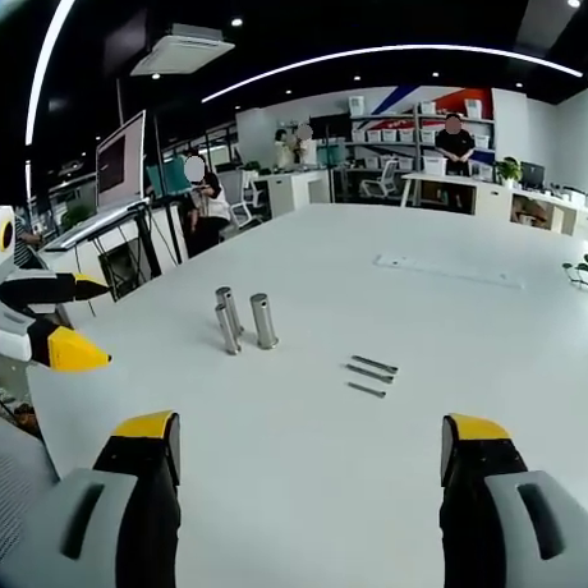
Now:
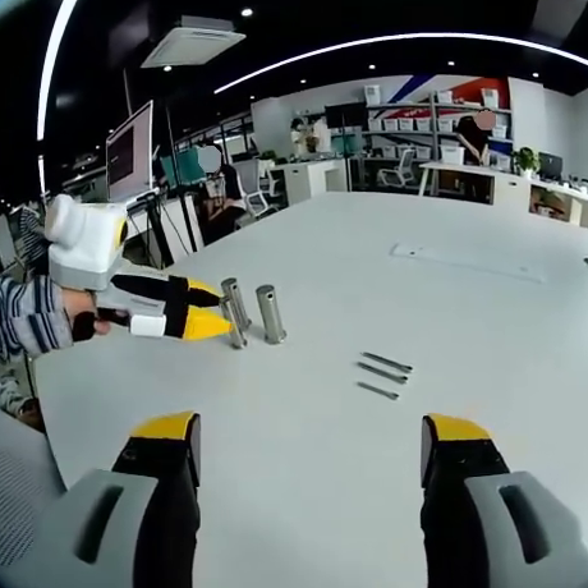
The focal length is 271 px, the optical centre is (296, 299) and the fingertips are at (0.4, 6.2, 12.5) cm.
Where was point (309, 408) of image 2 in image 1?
[303, 407]
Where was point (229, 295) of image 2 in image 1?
[223, 303]
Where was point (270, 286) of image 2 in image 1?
[263, 295]
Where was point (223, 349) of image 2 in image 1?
[217, 355]
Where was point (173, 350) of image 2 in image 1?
[168, 356]
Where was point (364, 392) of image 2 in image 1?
[353, 392]
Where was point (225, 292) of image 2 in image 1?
[219, 300]
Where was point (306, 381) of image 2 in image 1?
[298, 383]
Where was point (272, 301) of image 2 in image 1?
[266, 308]
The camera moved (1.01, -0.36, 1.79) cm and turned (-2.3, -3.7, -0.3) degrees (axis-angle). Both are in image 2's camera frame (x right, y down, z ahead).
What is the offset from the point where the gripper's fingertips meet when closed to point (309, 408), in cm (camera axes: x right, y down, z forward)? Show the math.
In image 1: (303, 407)
Lens distortion: small
Without the rotation = (303, 407) rotated by (2.3, 3.7, 0.3) degrees = (320, 395)
Parallax in y = 395 − 408 = -13 px
Pixels from centre = 395 − 299 = 96 px
Depth = (focal length × move down − pixels from centre × move ahead) / parallax = (271 × (-0.36) − 96 × 1.79) / (-13) = (-97.56 − 171.84) / (-13) = -269.4 / (-13) = 20.7 cm
Right of the camera ≈ 1.1 cm
Down from the camera ≈ 8.9 cm
Offset = (right, down, depth) − fingertips = (1.1, 8.9, 20.7) − (0.4, 6.2, 12.5) = (0.7, 2.7, 8.2) cm
If I closed now, would that point be between the fingertips? no
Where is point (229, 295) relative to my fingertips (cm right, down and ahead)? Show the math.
In image 1: (223, 303)
Lens distortion: small
Without the rotation = (223, 303) rotated by (2.3, 3.7, 0.3) degrees = (241, 292)
Parallax in x = 241 − 229 = 12 px
Pixels from centre = 241 − 296 = -55 px
Depth = (focal length × move right − pixels from centre × move ahead) / parallax = (271 × 1.01 − (-55) × 1.79) / 12 = (273.71 − (-98.45)) / 12 = 372.16 / 12 = 31.0 cm
Right of the camera = (x − centre x) × depth / focal length = (229 − 296) × 31.0 / 271 = -7.7 cm
Down from the camera = (y − centre y) × depth / focal length = (295 − 299) × 31.0 / 271 = -0.5 cm
Offset = (right, down, depth) − fingertips = (-7.7, -0.5, 31.0) − (0.4, 6.2, 12.5) = (-8.1, -6.7, 18.5) cm
If I closed now, would that point be between the fingertips? no
